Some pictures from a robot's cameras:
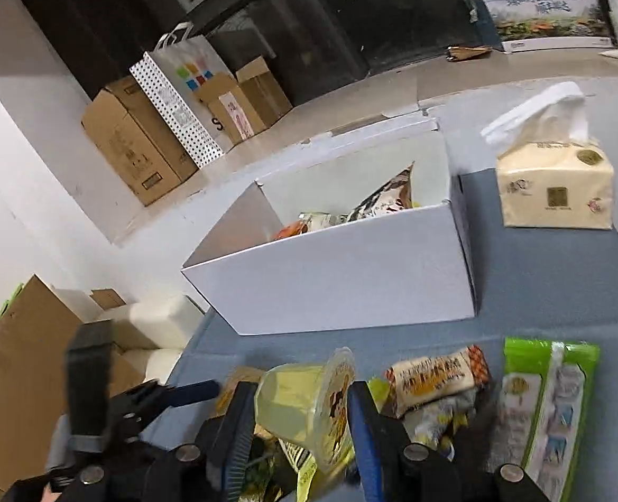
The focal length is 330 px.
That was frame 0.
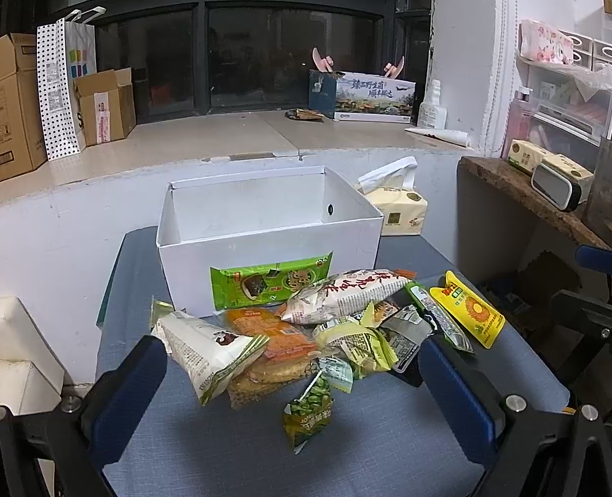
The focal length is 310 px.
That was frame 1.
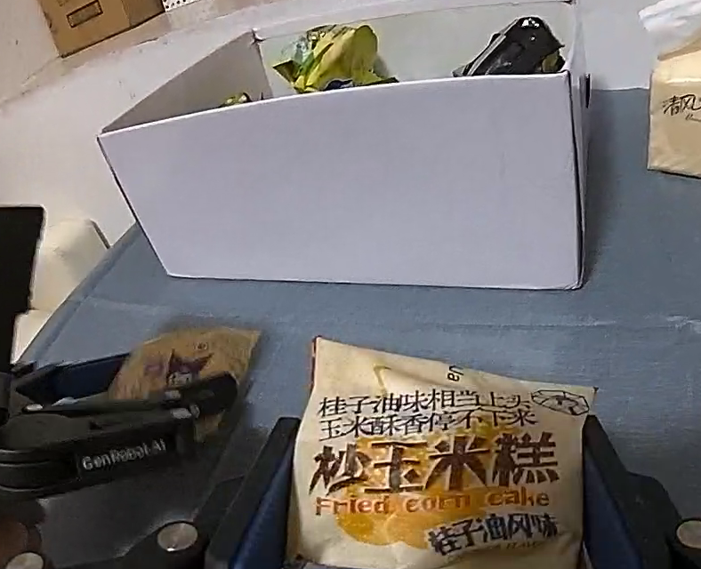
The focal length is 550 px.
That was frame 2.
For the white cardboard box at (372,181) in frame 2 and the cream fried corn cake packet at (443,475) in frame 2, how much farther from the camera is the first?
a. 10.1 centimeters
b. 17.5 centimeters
b. 17.5 centimeters
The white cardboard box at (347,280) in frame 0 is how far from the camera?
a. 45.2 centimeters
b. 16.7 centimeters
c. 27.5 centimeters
c. 27.5 centimeters
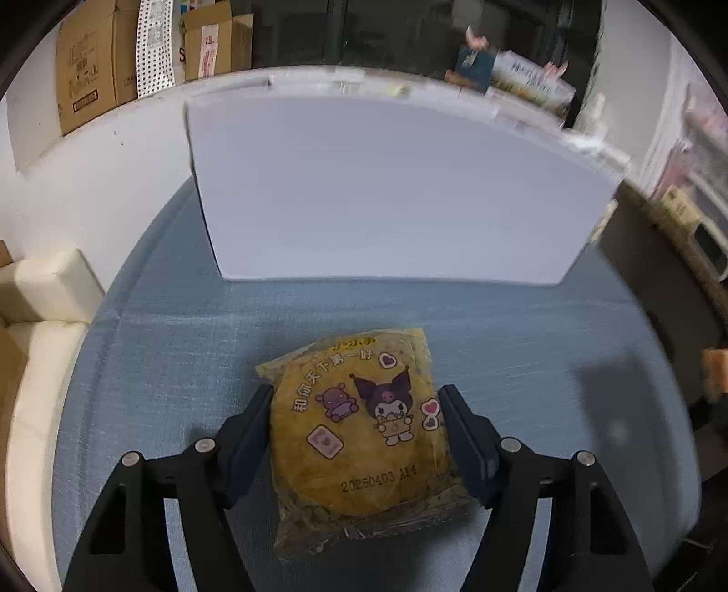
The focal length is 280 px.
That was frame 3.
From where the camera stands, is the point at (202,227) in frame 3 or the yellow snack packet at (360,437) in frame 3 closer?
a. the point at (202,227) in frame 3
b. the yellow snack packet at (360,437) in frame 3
b. the yellow snack packet at (360,437) in frame 3
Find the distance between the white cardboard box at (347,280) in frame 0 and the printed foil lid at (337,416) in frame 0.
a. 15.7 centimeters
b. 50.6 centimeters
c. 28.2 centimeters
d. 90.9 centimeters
a. 15.7 centimeters
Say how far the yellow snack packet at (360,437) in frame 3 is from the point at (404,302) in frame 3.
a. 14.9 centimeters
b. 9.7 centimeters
b. 9.7 centimeters
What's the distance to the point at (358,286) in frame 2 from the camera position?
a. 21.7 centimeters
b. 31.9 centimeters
b. 31.9 centimeters
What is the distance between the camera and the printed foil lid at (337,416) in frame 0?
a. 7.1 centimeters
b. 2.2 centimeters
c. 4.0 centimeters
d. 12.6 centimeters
d. 12.6 centimeters
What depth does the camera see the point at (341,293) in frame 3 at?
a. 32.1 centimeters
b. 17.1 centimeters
b. 17.1 centimeters
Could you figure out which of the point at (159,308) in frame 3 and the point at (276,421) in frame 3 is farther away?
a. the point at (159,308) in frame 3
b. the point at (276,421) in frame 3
a. the point at (159,308) in frame 3
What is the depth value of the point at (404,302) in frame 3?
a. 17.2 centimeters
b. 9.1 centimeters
a. 17.2 centimeters
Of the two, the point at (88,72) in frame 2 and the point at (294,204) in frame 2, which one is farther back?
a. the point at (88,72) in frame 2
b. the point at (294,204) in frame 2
a. the point at (88,72) in frame 2
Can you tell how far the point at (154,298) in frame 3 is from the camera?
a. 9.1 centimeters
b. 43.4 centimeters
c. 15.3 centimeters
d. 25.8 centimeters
c. 15.3 centimeters
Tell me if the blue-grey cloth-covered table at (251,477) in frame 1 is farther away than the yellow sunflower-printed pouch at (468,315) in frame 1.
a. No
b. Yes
a. No
